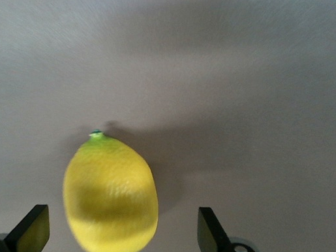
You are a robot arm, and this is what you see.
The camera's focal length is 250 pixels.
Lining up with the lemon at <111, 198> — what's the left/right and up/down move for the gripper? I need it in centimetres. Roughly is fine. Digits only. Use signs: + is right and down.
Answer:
[-1, -2]
